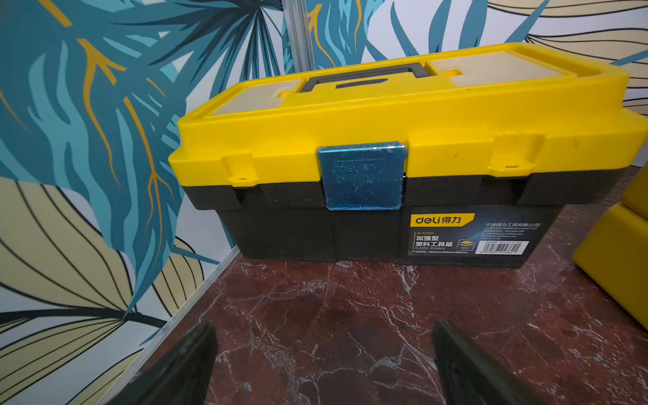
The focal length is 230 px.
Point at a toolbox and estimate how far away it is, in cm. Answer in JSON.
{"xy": [426, 159], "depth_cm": 16.4}
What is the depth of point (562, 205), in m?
0.170
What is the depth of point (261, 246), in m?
0.276
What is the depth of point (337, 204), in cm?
20.0
